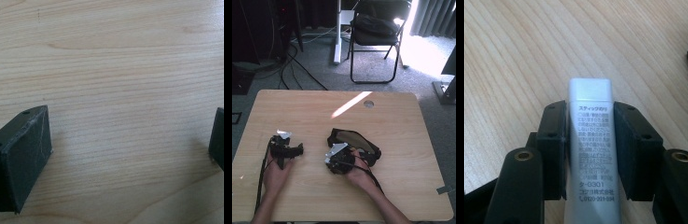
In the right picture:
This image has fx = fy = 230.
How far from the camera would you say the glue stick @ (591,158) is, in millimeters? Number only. 87
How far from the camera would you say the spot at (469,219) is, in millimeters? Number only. 61
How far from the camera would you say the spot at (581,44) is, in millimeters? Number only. 132
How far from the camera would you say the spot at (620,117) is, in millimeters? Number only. 88
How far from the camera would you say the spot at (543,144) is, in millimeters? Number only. 73
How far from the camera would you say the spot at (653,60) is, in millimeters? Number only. 132
